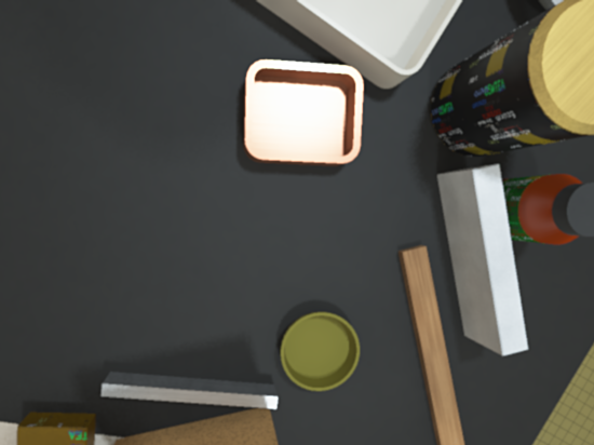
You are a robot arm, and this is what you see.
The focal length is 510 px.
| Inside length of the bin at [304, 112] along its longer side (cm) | 6.5 |
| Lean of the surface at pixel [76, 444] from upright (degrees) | 90 |
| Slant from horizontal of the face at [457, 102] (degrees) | 90 |
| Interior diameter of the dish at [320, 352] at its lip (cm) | 5.1 |
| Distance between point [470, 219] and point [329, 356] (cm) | 13.3 |
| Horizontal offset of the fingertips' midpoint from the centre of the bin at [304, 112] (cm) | 11.4 |
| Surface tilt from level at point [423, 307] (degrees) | 0 |
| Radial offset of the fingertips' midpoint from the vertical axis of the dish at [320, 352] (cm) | 6.3 |
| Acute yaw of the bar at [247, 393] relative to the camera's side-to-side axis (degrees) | 7 |
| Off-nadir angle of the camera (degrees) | 9 |
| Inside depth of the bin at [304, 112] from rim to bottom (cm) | 2.1 |
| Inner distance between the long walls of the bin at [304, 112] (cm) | 5.2 |
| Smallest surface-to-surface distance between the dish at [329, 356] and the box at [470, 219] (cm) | 8.2 |
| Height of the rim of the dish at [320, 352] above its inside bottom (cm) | 1.3 |
